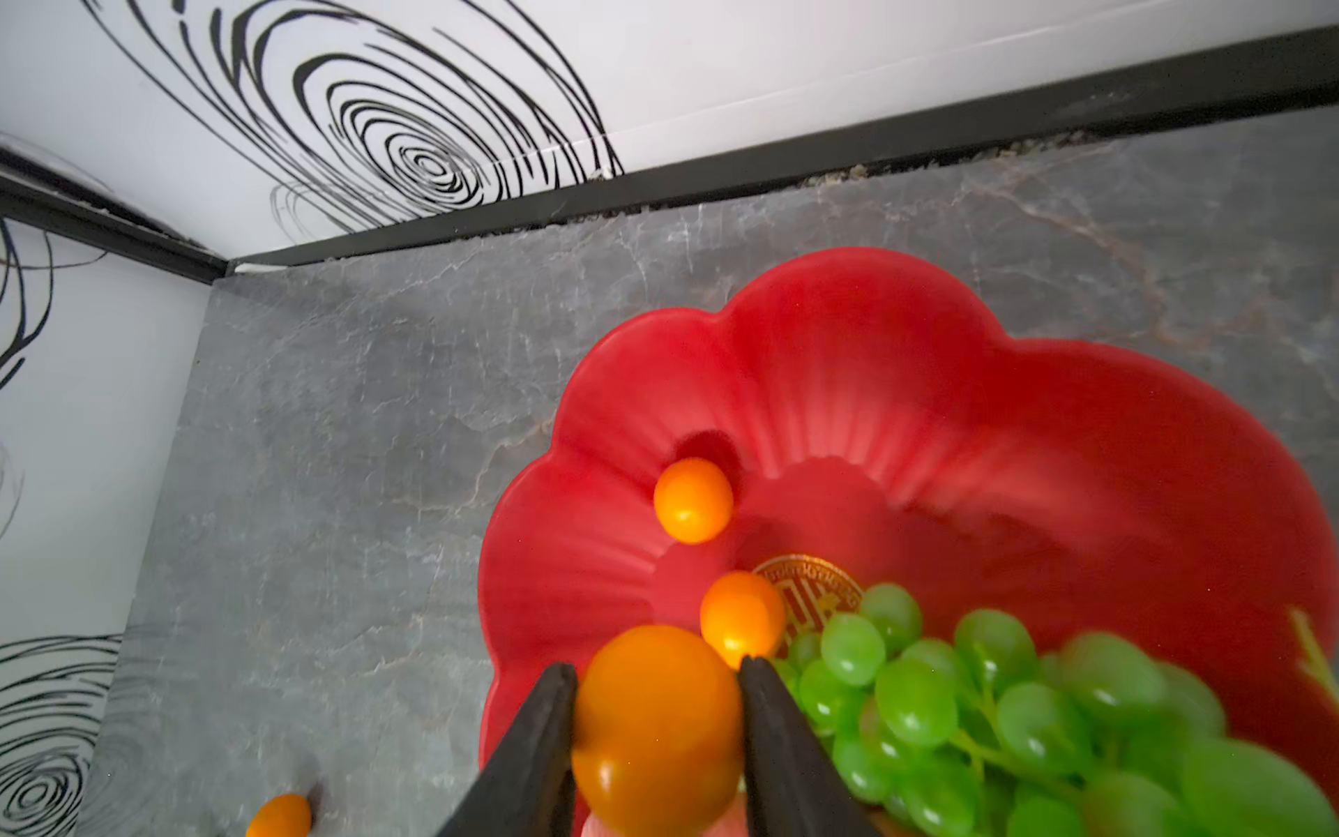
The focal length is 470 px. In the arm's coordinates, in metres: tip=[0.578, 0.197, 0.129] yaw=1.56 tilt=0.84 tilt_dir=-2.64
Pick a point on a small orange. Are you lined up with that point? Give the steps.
Small orange: pixel (741, 602)
Where the gripper would land if it went straight down: (649, 684)
Offset right in the image ≈ -0.007 m, ignoring height (the point only appears right of the landing spot because of the viewpoint)
Offset up in the image ≈ 0.006 m
Image right, in the arm's axes = (cos(yaw), sin(yaw)) = (cos(1.56), sin(1.56)) = (0.011, 1.000)
Image up, in the arm's axes = (-sin(yaw), cos(yaw)) = (-1.000, 0.011)
Move = offset right * image right + offset up * image up = -0.007 * (0.011, 1.000) + 0.006 * (-1.000, 0.011) = (-0.006, -0.007) m
Target = tip + move = (0.578, 0.197) + (-0.006, -0.007) = (0.572, 0.190) m
Distance to move = sqrt((-0.006)^2 + (-0.007)^2) = 0.009 m
Lined up (within 0.02 m)? 0.009 < 0.02, so yes
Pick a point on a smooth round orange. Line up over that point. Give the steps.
Smooth round orange: pixel (694, 498)
Where the gripper would land if it went straight down: (649, 684)
Offset right in the image ≈ -0.024 m, ignoring height (the point only appears right of the landing spot because of the viewpoint)
Offset up in the image ≈ 0.042 m
Image right, in the arm's axes = (cos(yaw), sin(yaw)) = (cos(1.56), sin(1.56)) = (0.011, 1.000)
Image up, in the arm's axes = (-sin(yaw), cos(yaw)) = (-1.000, 0.011)
Move = offset right * image right + offset up * image up = -0.024 * (0.011, 1.000) + 0.042 * (-1.000, 0.011) = (-0.042, -0.024) m
Target = tip + move = (0.578, 0.197) + (-0.042, -0.024) = (0.536, 0.173) m
Distance to move = sqrt((-0.042)^2 + (-0.024)^2) = 0.048 m
Already lined up (within 0.02 m)? 0.048 >= 0.02, so no
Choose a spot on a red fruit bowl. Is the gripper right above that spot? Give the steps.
Red fruit bowl: pixel (1043, 480)
Where the gripper would land if it went straight down: (649, 684)
Offset right in the image ≈ 0.086 m
Offset up in the image ≈ 0.042 m
Image right, in the arm's axes = (cos(yaw), sin(yaw)) = (cos(1.56), sin(1.56)) = (0.011, 1.000)
Image up, in the arm's axes = (-sin(yaw), cos(yaw)) = (-1.000, 0.011)
Move = offset right * image right + offset up * image up = 0.086 * (0.011, 1.000) + 0.042 * (-1.000, 0.011) = (-0.041, 0.086) m
Target = tip + move = (0.578, 0.197) + (-0.041, 0.086) = (0.537, 0.283) m
Distance to move = sqrt((-0.041)^2 + 0.086^2) = 0.095 m
Lined up (within 0.02 m)? 0.095 >= 0.02, so no
